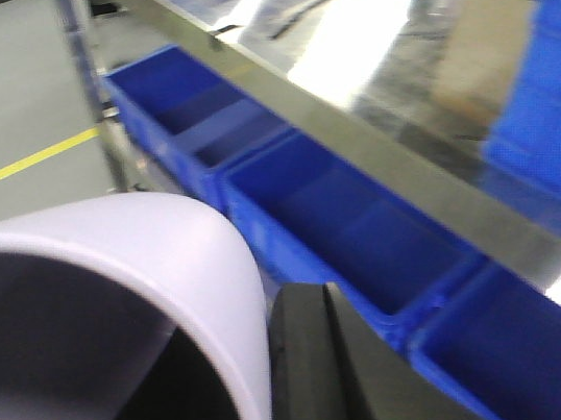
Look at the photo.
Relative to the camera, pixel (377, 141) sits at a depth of 19.1 inches.
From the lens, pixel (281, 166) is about 41.5 inches away.
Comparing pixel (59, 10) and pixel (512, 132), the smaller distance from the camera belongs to pixel (512, 132).
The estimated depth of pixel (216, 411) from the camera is 3.6 inches.
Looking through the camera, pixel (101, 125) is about 54.0 inches away.
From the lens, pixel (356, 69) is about 23.6 inches away.
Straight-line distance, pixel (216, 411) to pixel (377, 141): 16.5 inches.
